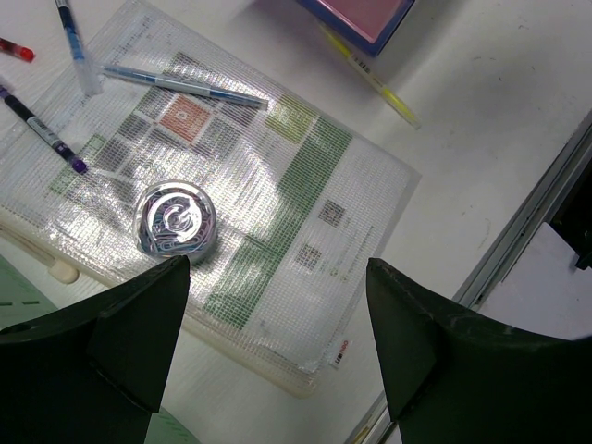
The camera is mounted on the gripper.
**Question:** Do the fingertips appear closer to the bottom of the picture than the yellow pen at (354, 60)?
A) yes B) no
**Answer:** A

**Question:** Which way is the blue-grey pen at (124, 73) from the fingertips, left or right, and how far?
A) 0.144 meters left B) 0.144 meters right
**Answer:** A

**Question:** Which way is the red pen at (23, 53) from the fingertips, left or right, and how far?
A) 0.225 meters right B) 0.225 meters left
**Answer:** B

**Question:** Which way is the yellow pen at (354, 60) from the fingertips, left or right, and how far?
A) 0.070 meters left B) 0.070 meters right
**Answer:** B

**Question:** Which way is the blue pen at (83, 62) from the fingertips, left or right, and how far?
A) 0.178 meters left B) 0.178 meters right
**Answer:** A

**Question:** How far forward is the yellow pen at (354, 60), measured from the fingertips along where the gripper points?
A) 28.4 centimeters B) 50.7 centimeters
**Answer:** A

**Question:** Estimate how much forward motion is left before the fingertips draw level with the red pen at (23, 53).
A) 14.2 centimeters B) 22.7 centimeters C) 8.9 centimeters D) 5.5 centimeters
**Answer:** B

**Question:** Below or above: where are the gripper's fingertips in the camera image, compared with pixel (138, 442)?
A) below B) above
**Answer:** B

